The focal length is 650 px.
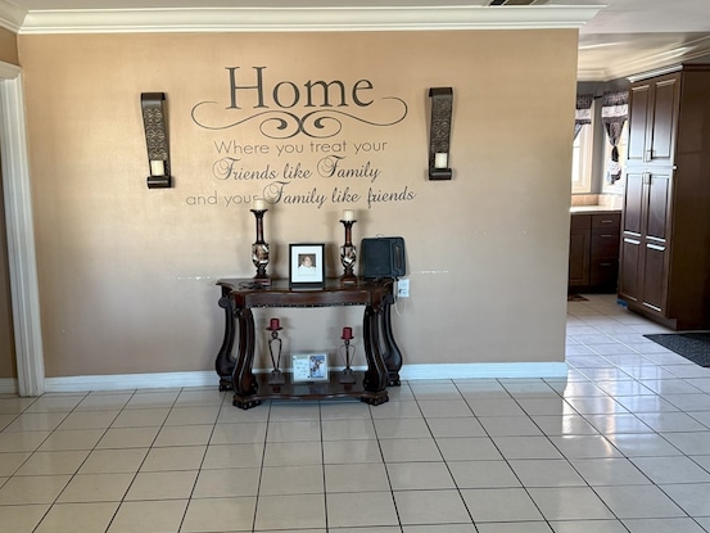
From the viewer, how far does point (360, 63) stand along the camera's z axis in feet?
13.1

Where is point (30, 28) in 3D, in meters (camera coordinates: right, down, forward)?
(-1.90, -1.39, 3.77)

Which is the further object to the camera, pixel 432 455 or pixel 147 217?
pixel 147 217

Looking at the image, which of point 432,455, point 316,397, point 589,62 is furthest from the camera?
point 589,62

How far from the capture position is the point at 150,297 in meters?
4.08

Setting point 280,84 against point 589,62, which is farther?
point 589,62

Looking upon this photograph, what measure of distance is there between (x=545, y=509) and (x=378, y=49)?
272 centimetres

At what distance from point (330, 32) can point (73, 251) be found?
6.77ft

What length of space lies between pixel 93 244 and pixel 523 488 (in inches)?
112

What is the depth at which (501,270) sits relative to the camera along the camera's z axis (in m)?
4.24

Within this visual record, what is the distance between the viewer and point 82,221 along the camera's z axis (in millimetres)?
3973

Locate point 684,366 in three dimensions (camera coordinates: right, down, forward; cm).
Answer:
(227, 69, 457)

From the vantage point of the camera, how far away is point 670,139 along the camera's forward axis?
211 inches

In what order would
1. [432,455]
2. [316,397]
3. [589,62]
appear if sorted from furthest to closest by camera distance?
[589,62] → [316,397] → [432,455]

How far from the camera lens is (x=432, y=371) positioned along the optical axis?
4.29 m

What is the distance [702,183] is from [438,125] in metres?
2.63

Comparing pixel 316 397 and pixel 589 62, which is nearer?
pixel 316 397

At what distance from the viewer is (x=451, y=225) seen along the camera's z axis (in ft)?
13.7

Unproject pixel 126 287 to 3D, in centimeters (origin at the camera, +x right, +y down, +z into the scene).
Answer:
(-143, 13, 405)

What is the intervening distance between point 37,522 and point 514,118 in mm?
3358

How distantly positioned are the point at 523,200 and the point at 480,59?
0.91m

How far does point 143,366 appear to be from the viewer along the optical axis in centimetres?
415

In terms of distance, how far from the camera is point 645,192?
18.8 feet
